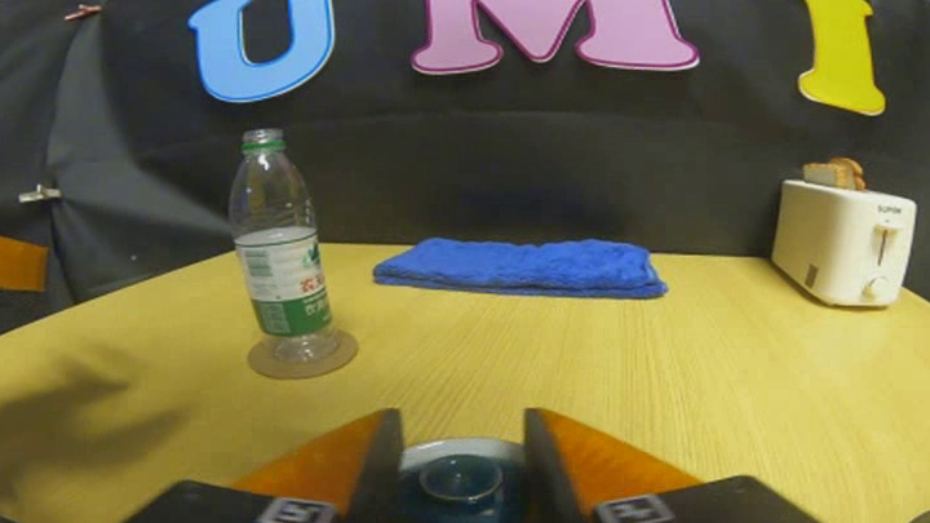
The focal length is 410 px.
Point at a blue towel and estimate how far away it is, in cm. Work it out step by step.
Location: (558, 270)
Endpoints: (379, 265), (654, 270)
Size in the image = sqrt((654 - 379)^2 + (270 - 265)^2) = 275 px
Actual size: about 36.0 cm
Distance = focal length * actual size / size in the image = 410 * 36.0 / 275 = 53.7 cm
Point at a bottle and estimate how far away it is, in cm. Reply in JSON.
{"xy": [271, 208], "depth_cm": 28.3}
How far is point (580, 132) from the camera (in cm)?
52.9
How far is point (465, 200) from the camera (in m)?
0.62
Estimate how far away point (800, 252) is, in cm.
40.9
